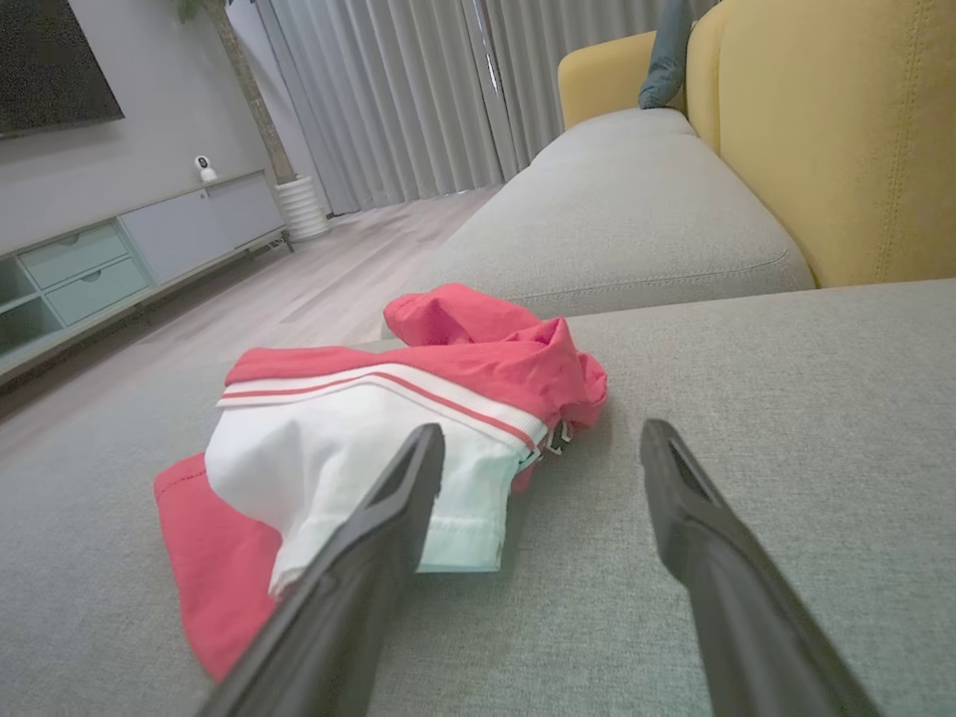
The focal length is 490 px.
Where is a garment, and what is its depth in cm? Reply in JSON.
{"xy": [488, 374], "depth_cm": 21.7}
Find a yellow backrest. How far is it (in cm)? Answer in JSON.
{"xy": [944, 130], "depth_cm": 39.1}
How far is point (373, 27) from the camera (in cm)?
321.3
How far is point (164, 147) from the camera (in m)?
2.558
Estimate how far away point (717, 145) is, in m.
1.365
